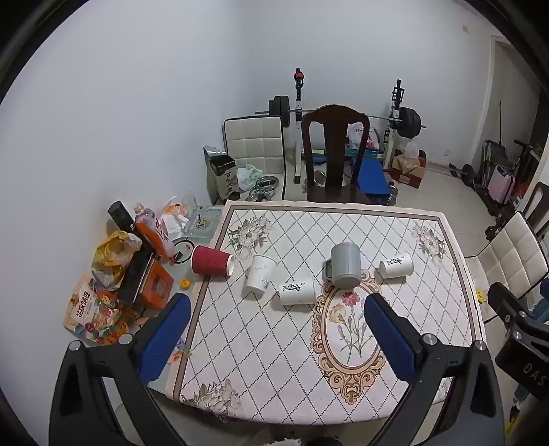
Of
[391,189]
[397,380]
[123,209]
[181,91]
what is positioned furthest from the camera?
[391,189]

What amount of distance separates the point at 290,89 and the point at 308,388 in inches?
90.71

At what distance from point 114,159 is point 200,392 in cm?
71.2

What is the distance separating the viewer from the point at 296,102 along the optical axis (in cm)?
172.9

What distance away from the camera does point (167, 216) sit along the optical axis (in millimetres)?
700

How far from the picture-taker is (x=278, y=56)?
4.982 feet

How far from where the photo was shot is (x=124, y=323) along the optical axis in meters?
0.466

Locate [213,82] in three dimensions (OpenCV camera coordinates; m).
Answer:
(-0.389, -0.938, 1.035)

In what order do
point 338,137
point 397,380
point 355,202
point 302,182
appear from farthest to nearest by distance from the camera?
1. point 302,182
2. point 355,202
3. point 338,137
4. point 397,380

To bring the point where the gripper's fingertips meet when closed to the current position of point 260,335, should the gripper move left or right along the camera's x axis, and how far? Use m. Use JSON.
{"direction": "left", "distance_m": 0.039}

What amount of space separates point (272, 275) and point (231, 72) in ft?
5.073

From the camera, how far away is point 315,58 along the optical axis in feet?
4.930

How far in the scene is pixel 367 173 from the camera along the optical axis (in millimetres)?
1747

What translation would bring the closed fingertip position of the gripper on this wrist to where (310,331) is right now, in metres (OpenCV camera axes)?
(0.086, 0.211, 0.350)

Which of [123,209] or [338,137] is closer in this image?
[123,209]

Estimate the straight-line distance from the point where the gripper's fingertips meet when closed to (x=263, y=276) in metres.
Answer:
0.415

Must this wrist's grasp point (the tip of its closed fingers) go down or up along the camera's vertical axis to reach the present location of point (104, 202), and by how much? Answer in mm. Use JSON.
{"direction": "up", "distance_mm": 126}

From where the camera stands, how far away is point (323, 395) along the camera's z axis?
0.368m

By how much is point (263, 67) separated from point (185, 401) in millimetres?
2416

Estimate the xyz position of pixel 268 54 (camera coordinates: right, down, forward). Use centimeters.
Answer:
(-7.1, -173.4, 151.1)

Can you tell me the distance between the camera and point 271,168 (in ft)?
4.766

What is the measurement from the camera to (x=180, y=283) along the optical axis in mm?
599

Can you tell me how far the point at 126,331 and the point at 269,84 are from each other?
2.259 meters

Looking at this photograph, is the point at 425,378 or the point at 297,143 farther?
the point at 297,143

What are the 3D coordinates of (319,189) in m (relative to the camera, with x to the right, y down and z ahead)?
(0.294, -0.289, 1.374)

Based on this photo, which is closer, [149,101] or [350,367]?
[350,367]

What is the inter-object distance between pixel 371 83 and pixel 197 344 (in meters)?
2.464
